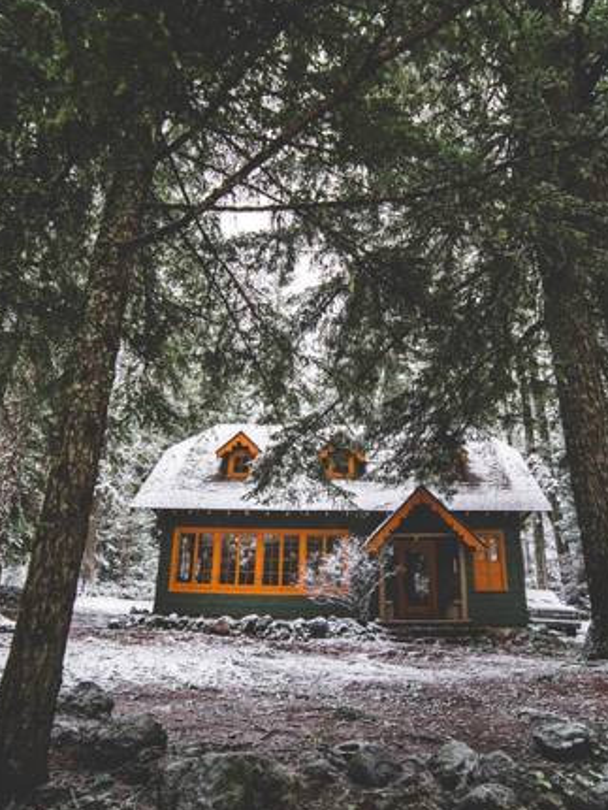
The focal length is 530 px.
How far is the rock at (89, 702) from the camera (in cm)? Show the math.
Edge pixels: (58, 702), (114, 703)
Real size ≈ 39.1 cm
Apparent size = sqrt((114 - 58)^2 + (703 - 702)^2) = 56 px
Distance from the camera = focal length * real size / apparent size = 530 * 39.1 / 56 = 370.1 cm
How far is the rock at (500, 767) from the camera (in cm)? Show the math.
Edge pixels: (478, 771), (518, 771)
Real size ≈ 21.4 cm
Apparent size = 518 - 478 = 40 px
Distance from the camera = focal length * real size / apparent size = 530 * 21.4 / 40 = 283.6 cm
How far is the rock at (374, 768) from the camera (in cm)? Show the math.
Edge pixels: (347, 766), (400, 766)
Real size ≈ 28.5 cm
Apparent size = 400 - 347 = 53 px
Distance from the camera = focal length * real size / apparent size = 530 * 28.5 / 53 = 285.0 cm
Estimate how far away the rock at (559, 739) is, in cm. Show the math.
Edge pixels: (531, 735), (594, 743)
Real size ≈ 37.8 cm
Apparent size = sqrt((594 - 531)^2 + (743 - 735)^2) = 64 px
Distance from the camera = focal length * real size / apparent size = 530 * 37.8 / 64 = 313.0 cm
